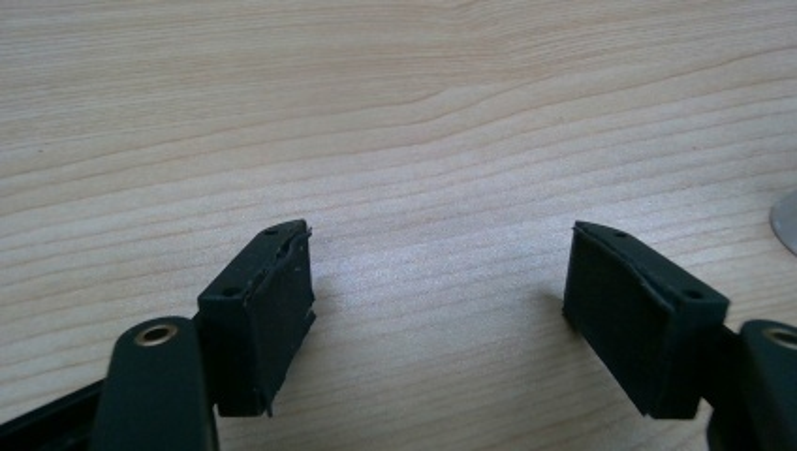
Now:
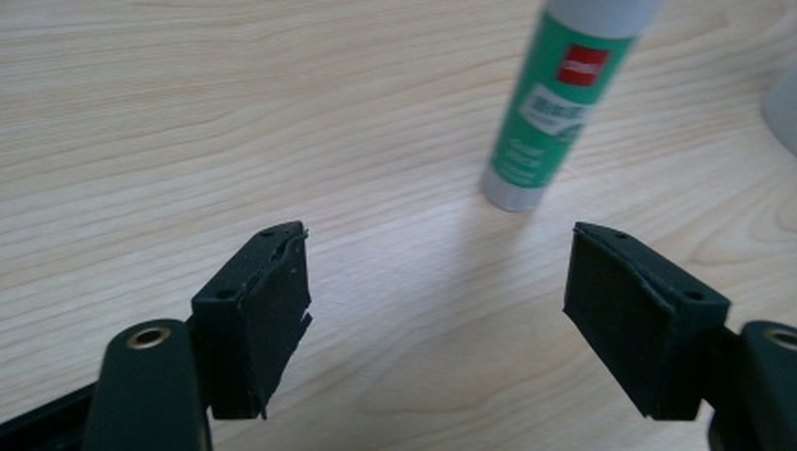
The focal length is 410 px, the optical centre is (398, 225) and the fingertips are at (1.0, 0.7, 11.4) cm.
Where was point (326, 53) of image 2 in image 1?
[542, 29]
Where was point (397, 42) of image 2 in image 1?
[630, 20]
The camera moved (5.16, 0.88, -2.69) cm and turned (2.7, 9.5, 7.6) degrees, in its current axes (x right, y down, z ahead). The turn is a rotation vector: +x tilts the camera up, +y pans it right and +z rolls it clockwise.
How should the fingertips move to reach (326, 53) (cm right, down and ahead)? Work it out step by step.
Match in image 1: (542, 29)
Lens distortion: small
With the camera's turn undone = (542, 29) rotated by (-2.7, -9.5, -7.6) degrees = (443, 47)
Parallax in x = 443 - 326 = 117 px
Pixels from centre = 443 - 398 = 45 px
Depth = (focal length · move right - pixels from centre · move ahead) / parallax = (410 · 5.16 - 45 · (-2.69)) / 117 = (2115.6 - (-121.05)) / 117 = 2236.65 / 117 = 19.1 cm
Right of the camera = (x - centre x) · depth / focal length = (326 - 398) · 19.1 / 410 = -3.4 cm
Down from the camera = (y - centre y) · depth / focal length = (53 - 225) · 19.1 / 410 = -8.0 cm
Offset = (right, down, depth) - fingertips = (-3.4, -8.0, 19.1) - (1.0, 0.7, 11.4) = (-4.4, -8.7, 7.7) cm
Is that point where the fingertips would close? no
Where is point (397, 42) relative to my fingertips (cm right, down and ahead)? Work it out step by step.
Match in image 1: (630, 20)
Lens distortion: small
With the camera's turn undone = (630, 20) rotated by (-2.7, -9.5, -7.6) degrees = (519, 35)
Parallax in x = 519 - 397 = 122 px
Pixels from centre = 519 - 398 = 121 px
Depth = (focal length · move right - pixels from centre · move ahead) / parallax = (410 · 5.16 - 121 · (-2.69)) / 122 = (2115.6 - (-325.49)) / 122 = 2441.09 / 122 = 20.0 cm
Right of the camera = (x - centre x) · depth / focal length = (397 - 398) · 20.0 / 410 = 0.0 cm
Down from the camera = (y - centre y) · depth / focal length = (42 - 225) · 20.0 / 410 = -8.9 cm
Offset = (right, down, depth) - fingertips = (0.0, -8.9, 20.0) - (1.0, 0.7, 11.4) = (-1.0, -9.6, 8.6) cm
Is that point where the fingertips would close? no
